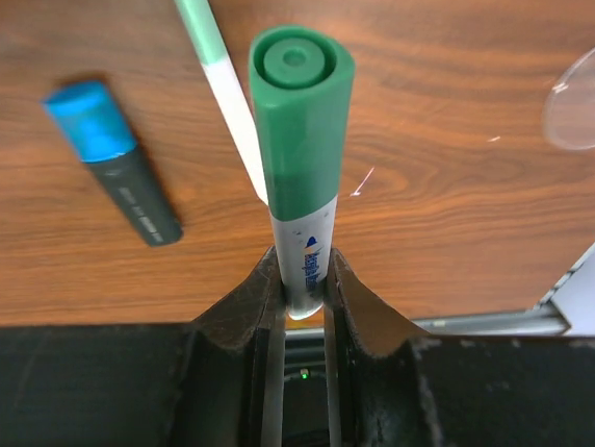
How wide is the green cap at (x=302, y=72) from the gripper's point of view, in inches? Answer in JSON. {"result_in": 0.6}
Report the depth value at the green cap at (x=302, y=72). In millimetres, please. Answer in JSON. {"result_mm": 62}
